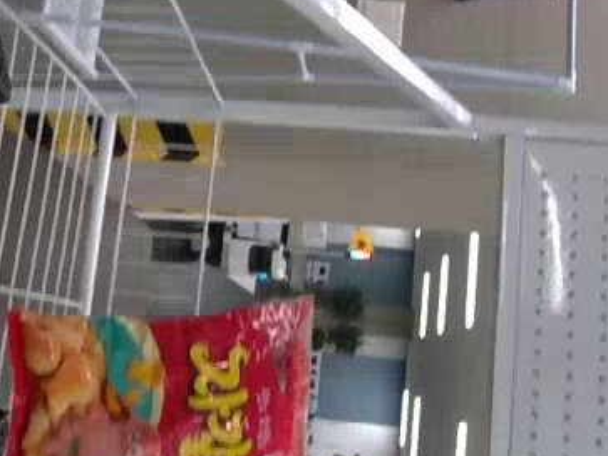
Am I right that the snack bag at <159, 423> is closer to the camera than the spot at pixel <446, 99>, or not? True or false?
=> True
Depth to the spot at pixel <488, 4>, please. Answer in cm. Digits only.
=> 166.7
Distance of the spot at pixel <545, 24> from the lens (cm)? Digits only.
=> 164.4
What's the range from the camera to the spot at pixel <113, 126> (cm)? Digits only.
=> 57.8
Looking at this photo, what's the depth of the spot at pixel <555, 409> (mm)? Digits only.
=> 518
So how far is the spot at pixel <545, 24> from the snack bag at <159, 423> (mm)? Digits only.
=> 1515
